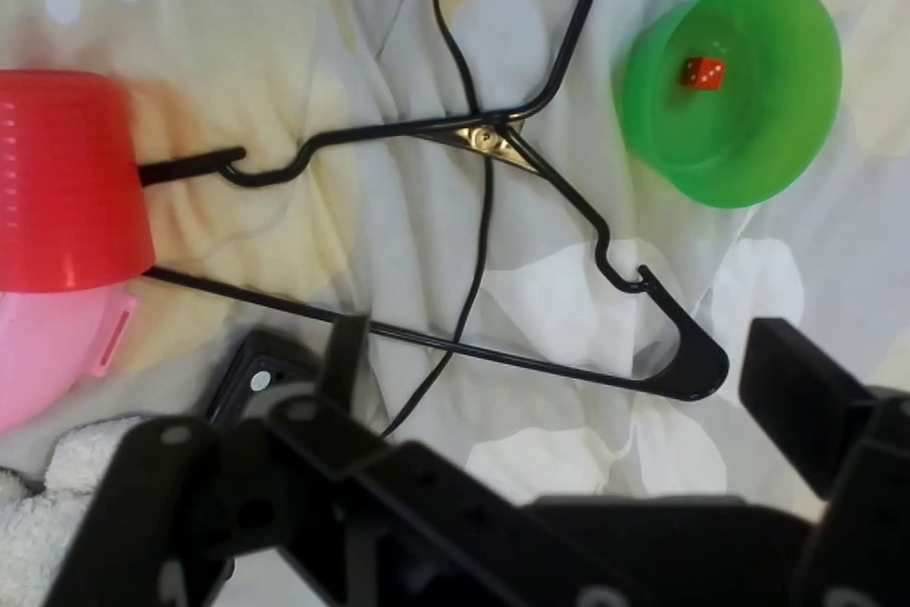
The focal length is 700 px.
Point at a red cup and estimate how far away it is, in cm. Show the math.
Location: (56, 206)
Opposite edges: (60, 71), (60, 292)
Apparent size = 292 − 71 = 221 px
Actual size ≈ 9.0 cm
Distance = focal length × actual size ÷ apparent size = 700 × 9.0 ÷ 221 = 28.5 cm
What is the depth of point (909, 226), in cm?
46.8
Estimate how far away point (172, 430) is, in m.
0.10
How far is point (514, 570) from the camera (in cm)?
7.3
